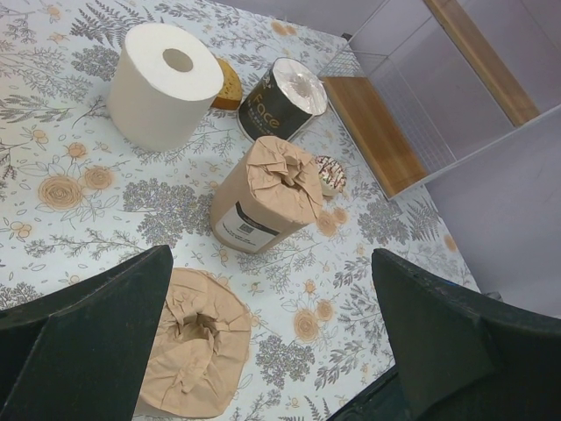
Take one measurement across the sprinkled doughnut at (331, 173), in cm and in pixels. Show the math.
True span ≈ 6.6 cm
Opposite edges: (328, 156), (336, 194)
Span in the image = √((336 − 328)² + (194 − 156)²) = 39 px
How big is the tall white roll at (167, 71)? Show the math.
True span ≈ 14.5 cm
Opposite edges: (129, 140), (189, 34)
Span in the image = √((189 − 129)² + (140 − 34)²) = 122 px
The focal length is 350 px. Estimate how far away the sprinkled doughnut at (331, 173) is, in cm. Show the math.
Depth = focal length × true span / span in the image = 350 × 6.6 / 39 = 59.2 cm
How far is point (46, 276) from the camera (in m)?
0.313
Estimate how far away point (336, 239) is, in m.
0.551
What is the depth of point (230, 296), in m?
0.287
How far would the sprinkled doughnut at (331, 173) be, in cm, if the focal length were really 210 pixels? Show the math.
Depth = focal length × true span / span in the image = 210 × 6.6 / 39 = 35.5 cm
